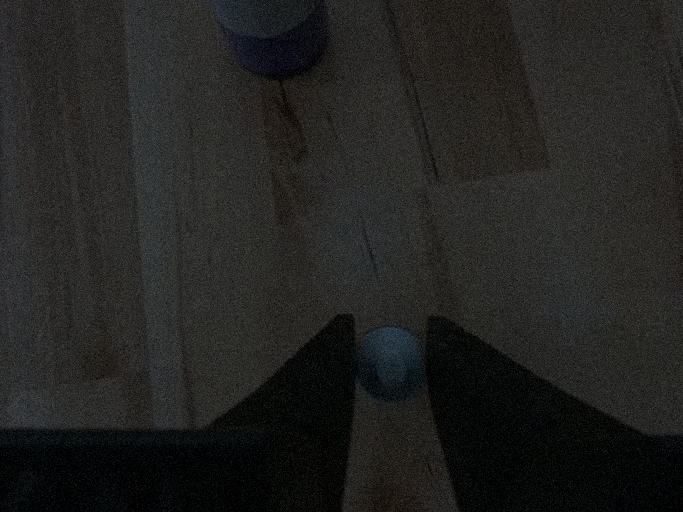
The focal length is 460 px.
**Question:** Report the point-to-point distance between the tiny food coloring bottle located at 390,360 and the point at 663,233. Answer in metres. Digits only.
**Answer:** 0.101

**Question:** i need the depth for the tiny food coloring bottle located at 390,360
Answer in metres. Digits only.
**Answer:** 0.099

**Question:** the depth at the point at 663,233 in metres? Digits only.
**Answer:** 0.138

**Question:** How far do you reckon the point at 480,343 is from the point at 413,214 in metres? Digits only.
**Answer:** 0.063

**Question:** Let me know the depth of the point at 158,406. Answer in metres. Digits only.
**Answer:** 0.139

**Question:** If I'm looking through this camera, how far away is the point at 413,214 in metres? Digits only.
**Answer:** 0.145

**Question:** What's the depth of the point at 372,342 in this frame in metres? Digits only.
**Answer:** 0.103

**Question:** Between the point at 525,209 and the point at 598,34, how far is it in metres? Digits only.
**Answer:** 0.067

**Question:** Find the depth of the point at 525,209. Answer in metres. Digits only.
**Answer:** 0.142

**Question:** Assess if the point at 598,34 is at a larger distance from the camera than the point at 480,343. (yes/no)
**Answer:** yes

